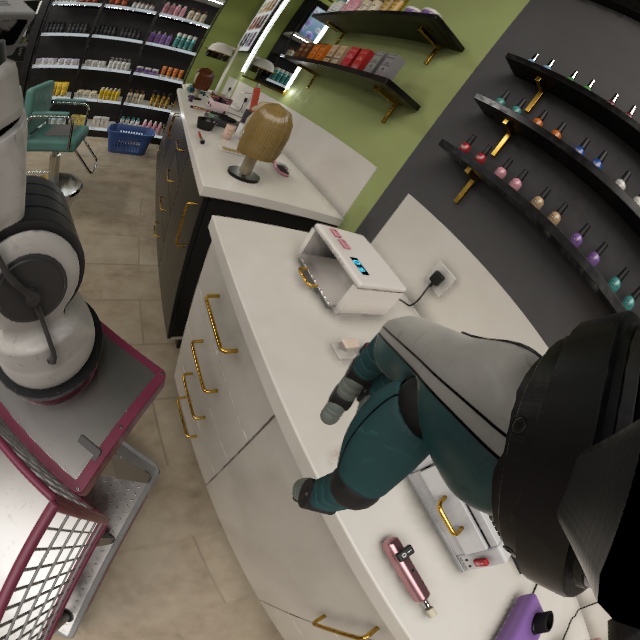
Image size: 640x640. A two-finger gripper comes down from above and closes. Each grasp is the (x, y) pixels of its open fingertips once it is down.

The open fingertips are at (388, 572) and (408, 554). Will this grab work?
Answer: Yes

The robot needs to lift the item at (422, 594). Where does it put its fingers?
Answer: [[388, 586], [422, 573]]

